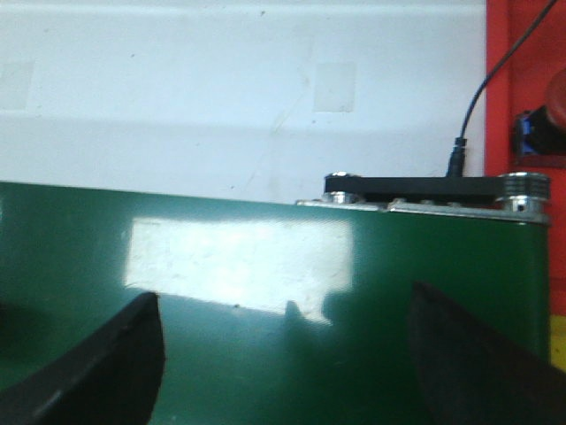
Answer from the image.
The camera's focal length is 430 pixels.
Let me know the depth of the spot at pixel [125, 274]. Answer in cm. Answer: 24.8 centimeters
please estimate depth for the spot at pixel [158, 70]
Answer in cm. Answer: 36.1 centimeters
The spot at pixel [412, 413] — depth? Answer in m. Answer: 0.209 meters
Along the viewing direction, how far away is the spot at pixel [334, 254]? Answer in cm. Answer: 23.1 centimeters
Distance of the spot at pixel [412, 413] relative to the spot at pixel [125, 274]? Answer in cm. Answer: 16.7 centimeters
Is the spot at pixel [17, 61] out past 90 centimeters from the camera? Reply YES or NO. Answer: NO
